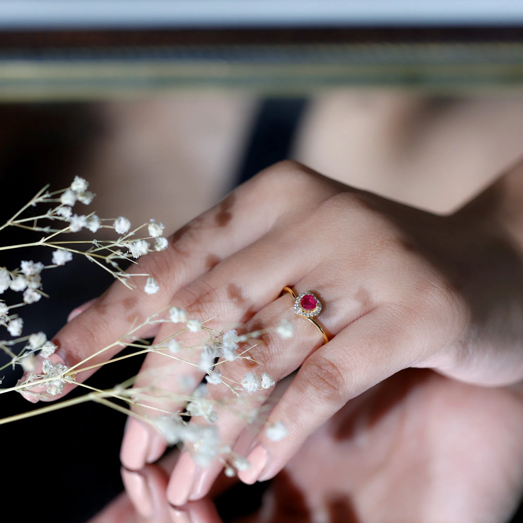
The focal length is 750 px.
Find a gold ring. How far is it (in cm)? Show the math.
Position in the image: (307, 308)
Edge pixels: (287, 286), (328, 341)
Size in the image = √((328 - 287)² + (341 - 286)²) = 69 px
True size ≈ 1.9 cm
Distance = focal length · true size / size in the image = 750 · 1.9 / 69 = 20.7 cm
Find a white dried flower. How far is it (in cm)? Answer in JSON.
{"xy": [53, 373], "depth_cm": 19.0}
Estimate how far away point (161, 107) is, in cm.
30.2
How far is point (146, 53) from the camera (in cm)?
29.6
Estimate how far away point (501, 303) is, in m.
0.229
